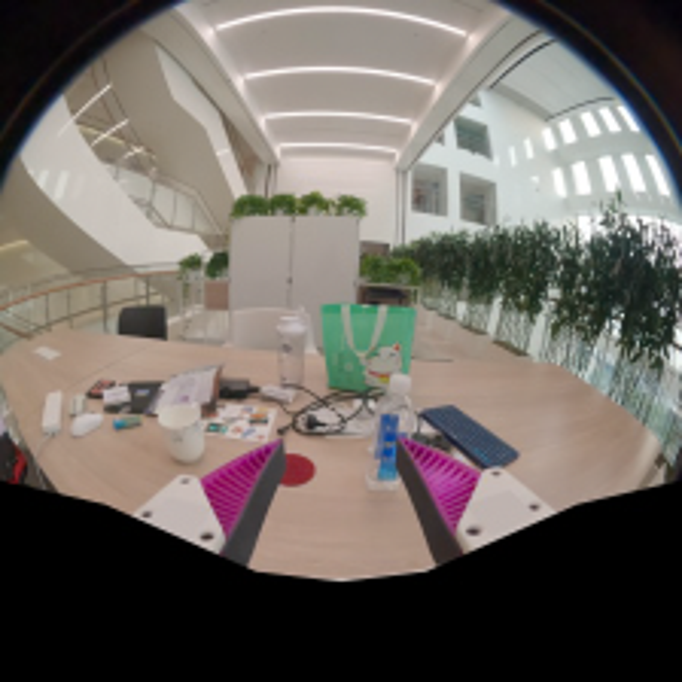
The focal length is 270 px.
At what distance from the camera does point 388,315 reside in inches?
28.69

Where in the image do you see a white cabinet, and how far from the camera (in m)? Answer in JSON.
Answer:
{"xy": [293, 260], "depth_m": 2.928}

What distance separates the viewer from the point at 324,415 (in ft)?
2.107

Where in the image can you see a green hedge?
(580, 290)

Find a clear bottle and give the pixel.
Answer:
(388, 446)

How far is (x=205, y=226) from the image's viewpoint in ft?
17.016

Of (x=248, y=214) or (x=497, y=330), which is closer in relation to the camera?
(x=248, y=214)

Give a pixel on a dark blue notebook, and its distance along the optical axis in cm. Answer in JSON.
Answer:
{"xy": [470, 433], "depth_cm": 56.9}

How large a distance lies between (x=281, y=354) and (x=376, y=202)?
715.6 centimetres

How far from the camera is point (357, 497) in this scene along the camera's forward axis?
1.277ft

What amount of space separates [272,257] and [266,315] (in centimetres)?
195.5

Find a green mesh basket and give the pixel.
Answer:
(357,345)

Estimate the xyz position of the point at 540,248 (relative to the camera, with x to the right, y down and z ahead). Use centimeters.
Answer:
(208.6, -96.4, 208.5)

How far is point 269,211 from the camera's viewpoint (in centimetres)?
282.3

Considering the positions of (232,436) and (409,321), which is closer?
(232,436)

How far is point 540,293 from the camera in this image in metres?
2.251

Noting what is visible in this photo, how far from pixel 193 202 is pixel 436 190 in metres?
5.926

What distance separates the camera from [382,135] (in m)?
5.382

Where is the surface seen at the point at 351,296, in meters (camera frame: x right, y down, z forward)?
(0.104, -0.495, 3.065)

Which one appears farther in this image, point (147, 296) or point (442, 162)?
point (442, 162)

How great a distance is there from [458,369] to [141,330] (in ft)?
6.367

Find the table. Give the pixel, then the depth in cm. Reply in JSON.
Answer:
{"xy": [336, 519], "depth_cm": 34.1}

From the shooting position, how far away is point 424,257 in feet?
16.310
